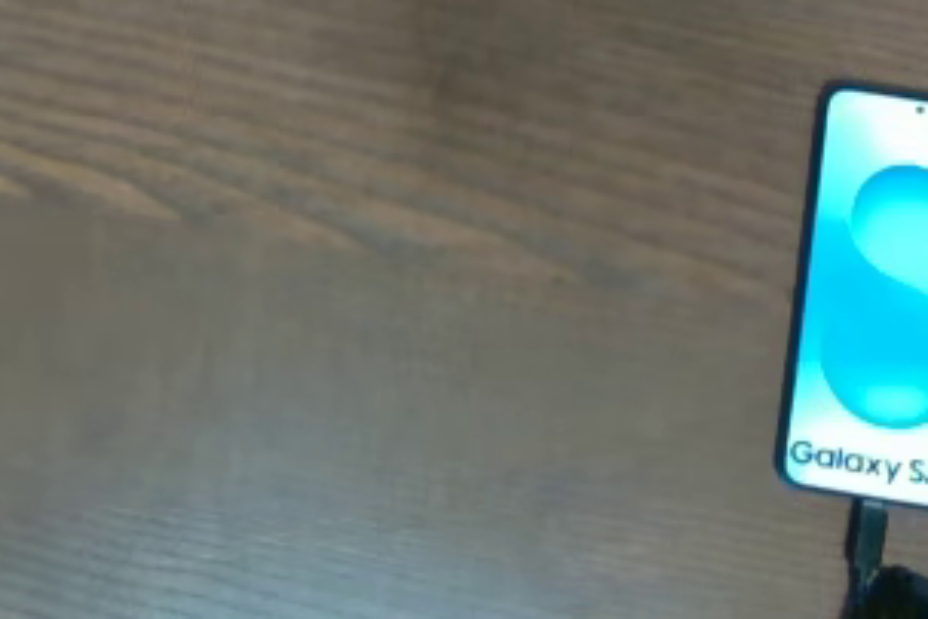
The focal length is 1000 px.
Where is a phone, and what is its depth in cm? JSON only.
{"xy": [905, 234], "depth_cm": 38.0}
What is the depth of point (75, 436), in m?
0.383
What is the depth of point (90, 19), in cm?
40.3
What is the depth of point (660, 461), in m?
0.380
